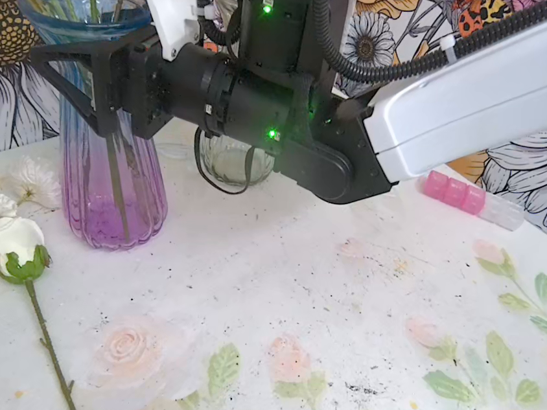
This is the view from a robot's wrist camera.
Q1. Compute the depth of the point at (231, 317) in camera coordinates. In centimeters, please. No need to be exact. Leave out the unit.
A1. 44

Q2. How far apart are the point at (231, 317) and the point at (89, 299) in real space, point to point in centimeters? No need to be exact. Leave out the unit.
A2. 14

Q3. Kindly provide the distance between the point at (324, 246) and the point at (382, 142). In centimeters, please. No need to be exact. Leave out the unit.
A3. 25

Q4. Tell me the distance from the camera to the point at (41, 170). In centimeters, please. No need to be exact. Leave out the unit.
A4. 49

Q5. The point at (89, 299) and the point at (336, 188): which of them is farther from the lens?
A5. point at (89, 299)

